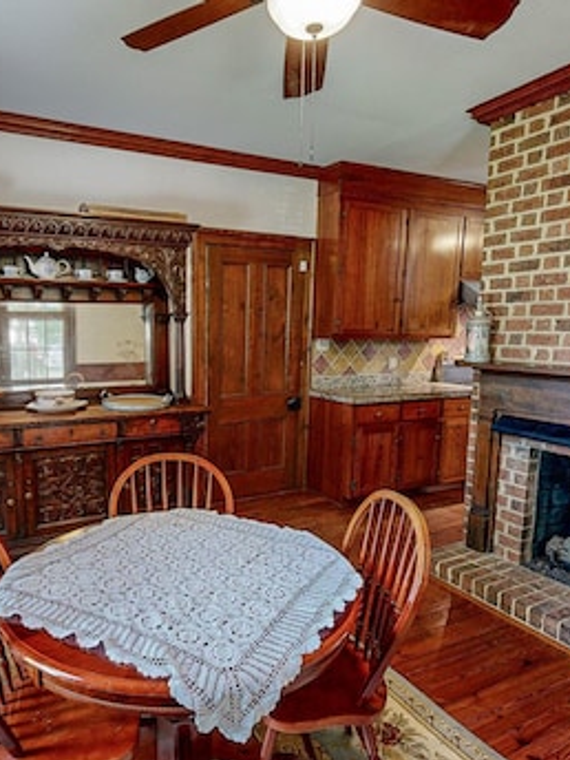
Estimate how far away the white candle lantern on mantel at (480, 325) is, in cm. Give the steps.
Edge pixels: (481, 295), (478, 363)
Physical size ≈ 37.5 cm
Apparent size = √((481 − 478)² + (363 − 295)²) = 68 px
Focal length ≈ 550 px
Depth = focal length × physical size ÷ apparent size = 550 × 37.5 ÷ 68 = 303.3 cm
